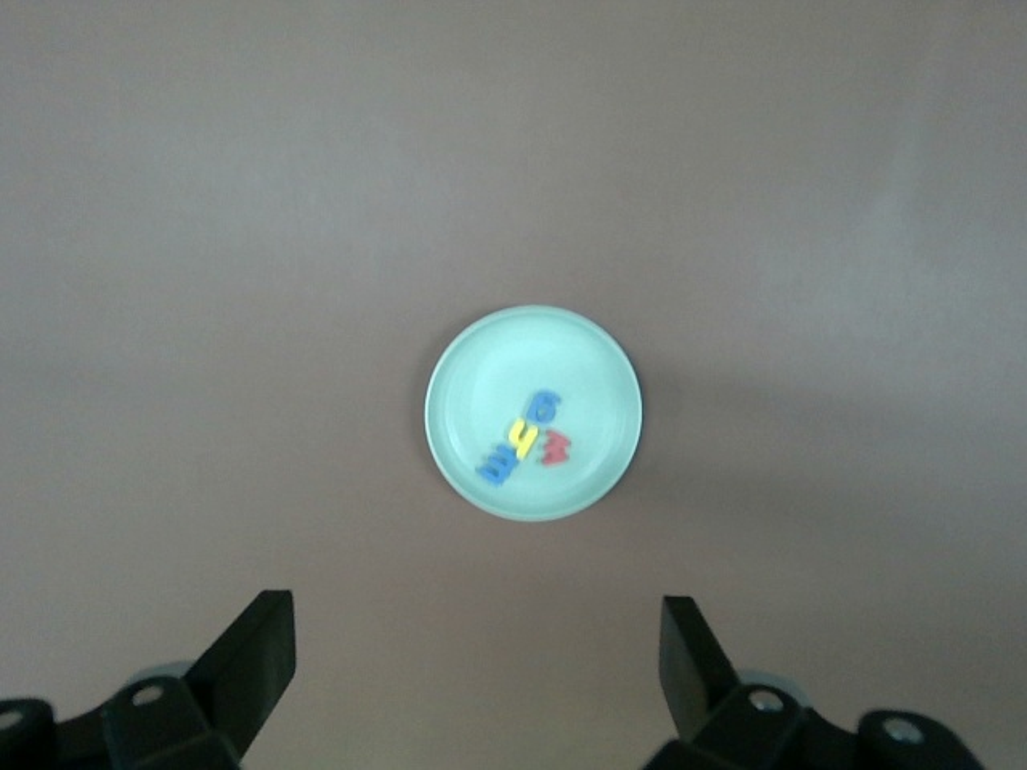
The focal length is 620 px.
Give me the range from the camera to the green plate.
Looks like 0.590 m.
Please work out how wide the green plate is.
Close to 0.199 m.
